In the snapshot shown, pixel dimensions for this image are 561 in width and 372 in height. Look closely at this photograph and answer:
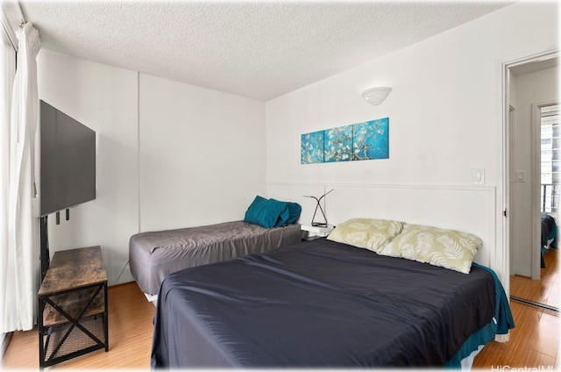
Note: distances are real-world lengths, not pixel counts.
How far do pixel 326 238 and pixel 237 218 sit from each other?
1.72m

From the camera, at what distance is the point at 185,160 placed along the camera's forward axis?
3.58 metres

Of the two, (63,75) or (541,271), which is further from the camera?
(541,271)

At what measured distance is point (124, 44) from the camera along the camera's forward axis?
248cm

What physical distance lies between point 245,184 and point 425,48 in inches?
112

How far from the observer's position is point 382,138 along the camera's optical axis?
2.80m

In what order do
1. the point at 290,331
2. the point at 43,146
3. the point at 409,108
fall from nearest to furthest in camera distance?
the point at 290,331 < the point at 43,146 < the point at 409,108

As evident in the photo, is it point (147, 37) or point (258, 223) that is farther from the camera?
point (258, 223)

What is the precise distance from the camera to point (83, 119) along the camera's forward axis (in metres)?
2.86

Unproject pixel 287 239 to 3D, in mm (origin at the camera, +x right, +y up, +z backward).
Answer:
(96, -681, -3432)

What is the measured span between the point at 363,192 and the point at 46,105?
2.81 m

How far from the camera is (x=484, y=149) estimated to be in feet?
6.96

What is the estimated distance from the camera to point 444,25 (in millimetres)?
2215

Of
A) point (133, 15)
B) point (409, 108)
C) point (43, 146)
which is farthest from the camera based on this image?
point (409, 108)

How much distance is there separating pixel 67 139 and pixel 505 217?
341 centimetres

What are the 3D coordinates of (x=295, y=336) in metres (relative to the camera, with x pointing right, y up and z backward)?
(0.06, -0.62, -1.09)

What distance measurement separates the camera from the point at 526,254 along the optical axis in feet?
10.2

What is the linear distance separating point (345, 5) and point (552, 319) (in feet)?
9.92

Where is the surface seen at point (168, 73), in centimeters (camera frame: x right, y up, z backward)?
(-134, 135, -319)

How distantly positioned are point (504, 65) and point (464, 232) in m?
1.32

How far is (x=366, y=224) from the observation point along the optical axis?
2.63 m

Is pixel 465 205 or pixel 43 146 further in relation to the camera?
pixel 465 205

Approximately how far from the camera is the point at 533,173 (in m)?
3.11
